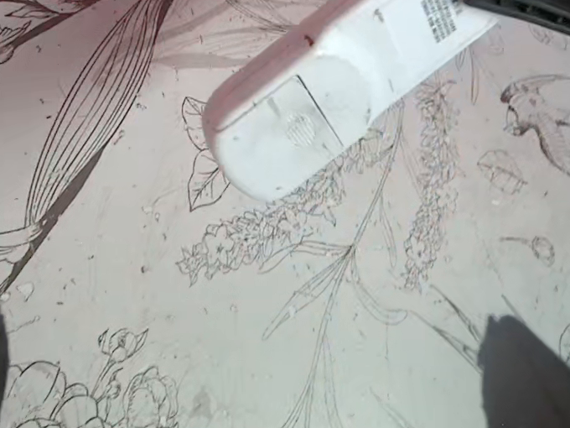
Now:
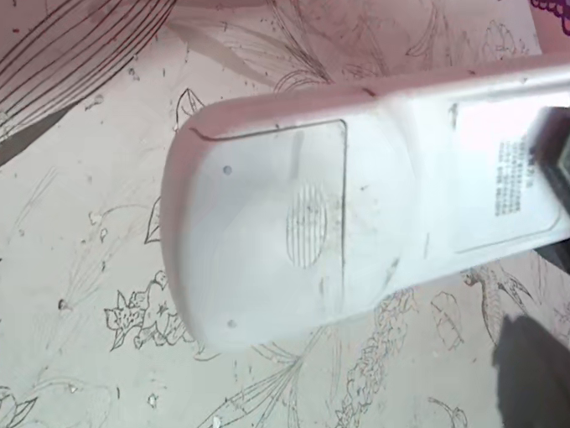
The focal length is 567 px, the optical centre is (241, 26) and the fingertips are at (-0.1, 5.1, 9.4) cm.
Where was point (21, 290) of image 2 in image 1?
[112, 269]
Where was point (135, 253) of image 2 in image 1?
[185, 220]
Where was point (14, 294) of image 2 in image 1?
[108, 274]
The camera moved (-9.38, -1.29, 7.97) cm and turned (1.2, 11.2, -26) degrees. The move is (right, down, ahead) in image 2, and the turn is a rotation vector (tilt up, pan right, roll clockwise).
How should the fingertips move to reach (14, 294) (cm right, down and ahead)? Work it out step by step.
In image 1: (108, 274)
Lens distortion: small, but non-square pixels can throw off triangulation
Estimated depth ≈ 19.2 cm
Right of the camera ≈ -7.7 cm
Down from the camera ≈ 8.5 cm
From the fingertips = (right, down, depth) − fingertips = (-7.7, 8.5, 19.2) − (-0.1, 5.1, 9.4) = (-7.6, 3.4, 9.8) cm
Between the fingers? no
